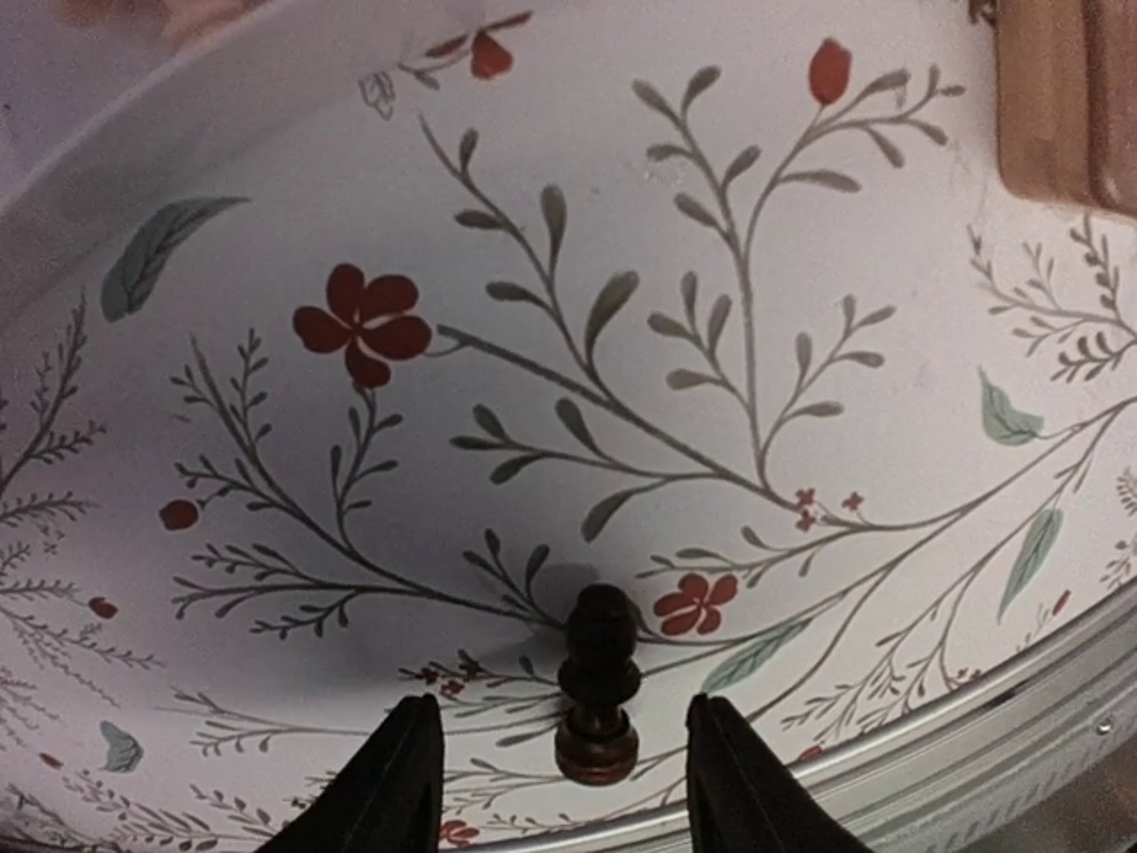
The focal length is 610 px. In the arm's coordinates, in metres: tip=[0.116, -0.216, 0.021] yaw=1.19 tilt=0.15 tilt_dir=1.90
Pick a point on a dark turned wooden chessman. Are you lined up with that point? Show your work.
Dark turned wooden chessman: pixel (597, 741)
Going straight down, the gripper lands at: (559, 685)
Error right in the image ≈ 0.008 m
Error up in the image ≈ -0.014 m
Image right, in the arm's axes = (cos(yaw), sin(yaw)) = (cos(1.19), sin(1.19)) = (0.372, 0.928)
Image up, in the arm's axes = (-sin(yaw), cos(yaw)) = (-0.928, 0.372)
Move = error right × image right + error up × image up = 0.008 × (0.372, 0.928) + (-0.014) × (-0.928, 0.372) = (0.016, 0.002) m
New position = tip + move = (0.116, -0.216) + (0.016, 0.002) = (0.132, -0.214) m
Length of the move = √(0.016² + 0.002²) = 0.016 m
Lined up (within 0.02 m)? 0.016 < 0.02, so yes
